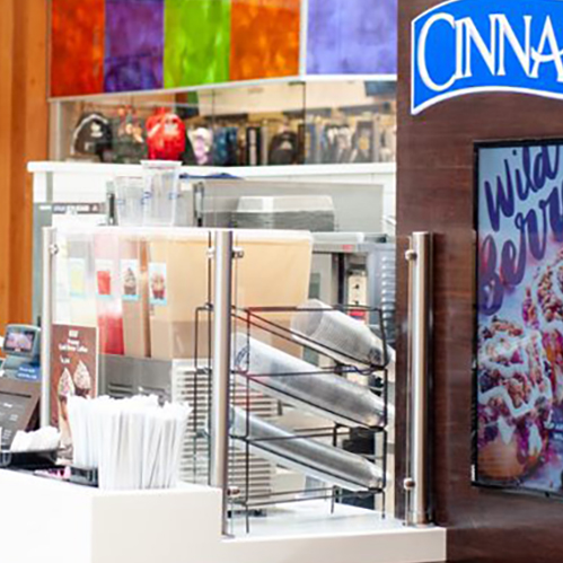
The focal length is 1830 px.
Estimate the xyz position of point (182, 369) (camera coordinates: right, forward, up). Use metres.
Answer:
(-0.22, 4.00, -0.19)

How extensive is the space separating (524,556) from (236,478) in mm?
630

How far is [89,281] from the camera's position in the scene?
423cm

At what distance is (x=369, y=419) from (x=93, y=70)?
317 inches

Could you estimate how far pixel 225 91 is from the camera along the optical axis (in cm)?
1088

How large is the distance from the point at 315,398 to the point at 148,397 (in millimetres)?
397

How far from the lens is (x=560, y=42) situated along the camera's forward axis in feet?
12.5

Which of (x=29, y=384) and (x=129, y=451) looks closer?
(x=129, y=451)

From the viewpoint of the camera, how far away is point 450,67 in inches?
160

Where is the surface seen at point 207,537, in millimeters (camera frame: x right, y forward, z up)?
(-151, 3727, -519)

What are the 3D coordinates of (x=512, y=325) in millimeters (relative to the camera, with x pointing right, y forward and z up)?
(488, 3902, -93)

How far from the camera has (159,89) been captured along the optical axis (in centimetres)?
1130

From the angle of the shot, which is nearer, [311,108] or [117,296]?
[117,296]

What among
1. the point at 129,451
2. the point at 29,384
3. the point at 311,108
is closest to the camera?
the point at 129,451

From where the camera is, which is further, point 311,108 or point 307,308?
point 311,108

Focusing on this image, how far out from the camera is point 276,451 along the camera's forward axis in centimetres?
395

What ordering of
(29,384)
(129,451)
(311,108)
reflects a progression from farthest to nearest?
1. (311,108)
2. (29,384)
3. (129,451)

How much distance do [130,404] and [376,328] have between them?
71cm

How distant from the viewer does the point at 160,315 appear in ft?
13.2

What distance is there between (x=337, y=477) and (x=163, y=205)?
28.6 inches

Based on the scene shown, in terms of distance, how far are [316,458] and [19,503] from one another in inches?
25.8

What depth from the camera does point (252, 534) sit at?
3.84 meters

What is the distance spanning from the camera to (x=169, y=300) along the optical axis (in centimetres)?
399
